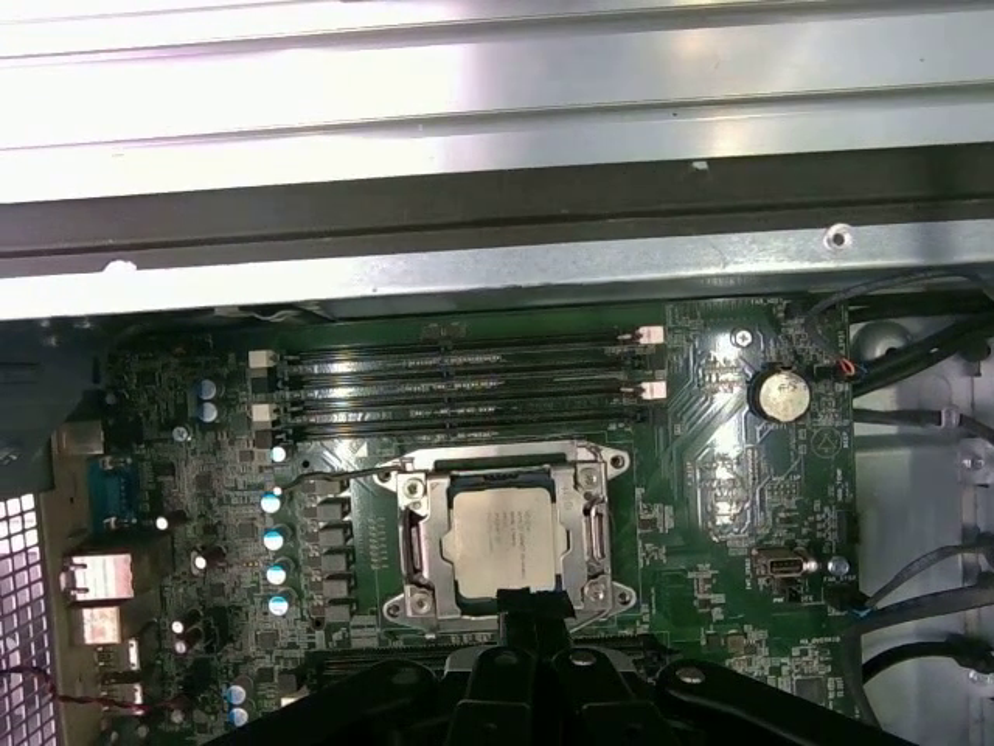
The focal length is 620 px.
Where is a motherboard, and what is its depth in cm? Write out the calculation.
Pixel: (319, 496)
Edge pixels: (92, 539), (852, 501)
Size in pixels = √((852 − 92)² + (539 − 501)²) = 761 px
Physical size ≈ 30.5 cm
Depth = focal length × physical size ÷ size in pixels = 620 × 30.5 ÷ 761 = 24.8 cm
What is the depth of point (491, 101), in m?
0.271
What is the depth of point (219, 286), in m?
0.100
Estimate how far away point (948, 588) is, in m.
0.264
